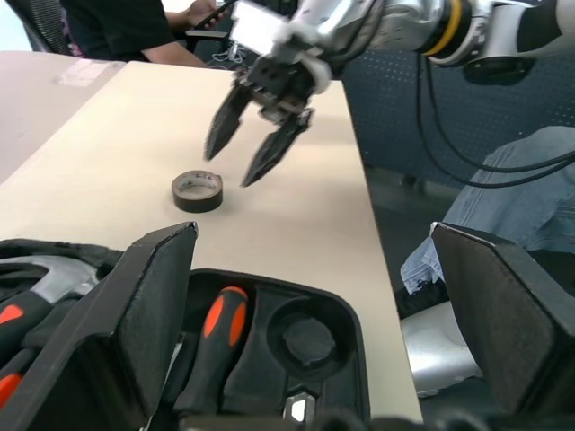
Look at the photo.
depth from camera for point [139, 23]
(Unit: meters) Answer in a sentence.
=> The estimated depth of point [139, 23] from the camera is 0.876 m.
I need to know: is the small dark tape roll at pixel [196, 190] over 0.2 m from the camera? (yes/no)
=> Yes
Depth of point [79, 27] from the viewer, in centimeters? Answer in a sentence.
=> Point [79, 27] sits 89.7 cm from the camera.
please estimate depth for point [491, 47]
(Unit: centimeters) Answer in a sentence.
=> Point [491, 47] is at a depth of 33.1 cm.
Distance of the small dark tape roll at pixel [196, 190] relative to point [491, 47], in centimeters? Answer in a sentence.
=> The direct distance between point [491, 47] and the small dark tape roll at pixel [196, 190] works out to 31.6 cm.
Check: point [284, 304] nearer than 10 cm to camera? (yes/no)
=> No
